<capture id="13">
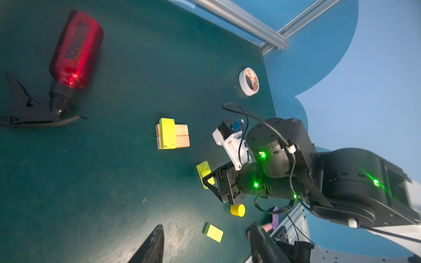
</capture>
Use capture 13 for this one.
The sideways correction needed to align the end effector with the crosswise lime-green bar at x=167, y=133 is 8.0 cm left.
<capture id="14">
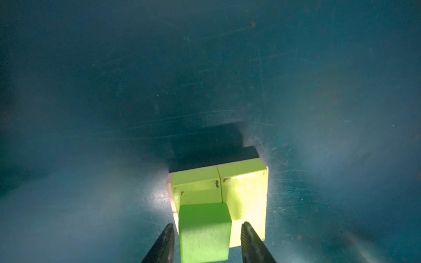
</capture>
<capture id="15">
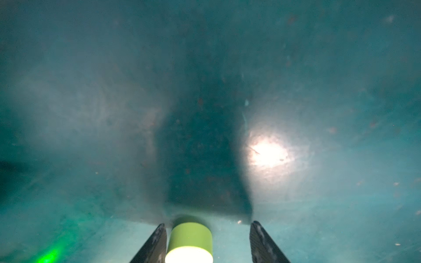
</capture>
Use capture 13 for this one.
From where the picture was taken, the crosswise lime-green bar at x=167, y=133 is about 31.2 cm away.
